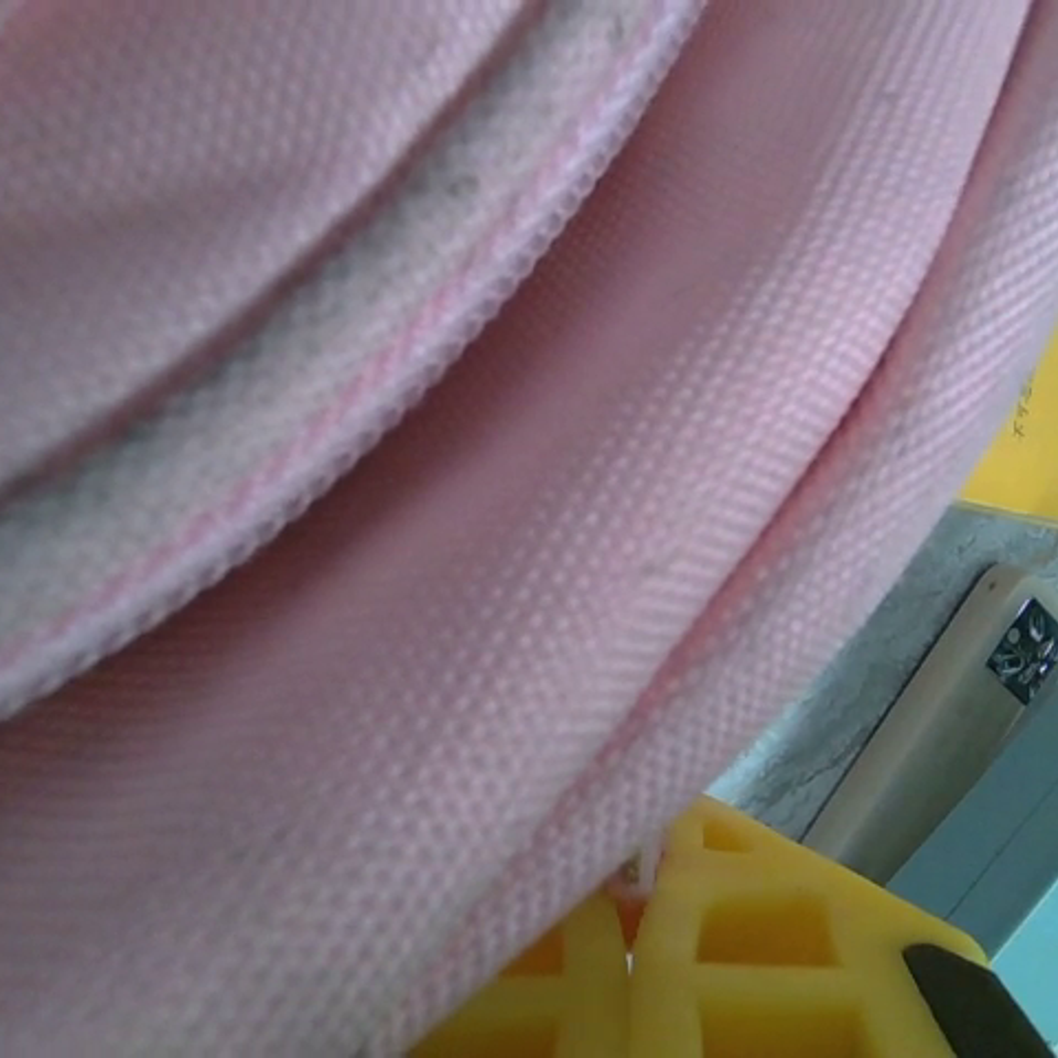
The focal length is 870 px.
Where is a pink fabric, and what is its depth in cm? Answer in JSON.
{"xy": [278, 832], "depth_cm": 4.7}
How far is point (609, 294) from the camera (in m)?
0.059
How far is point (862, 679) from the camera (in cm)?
21.4
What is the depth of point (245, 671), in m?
0.055
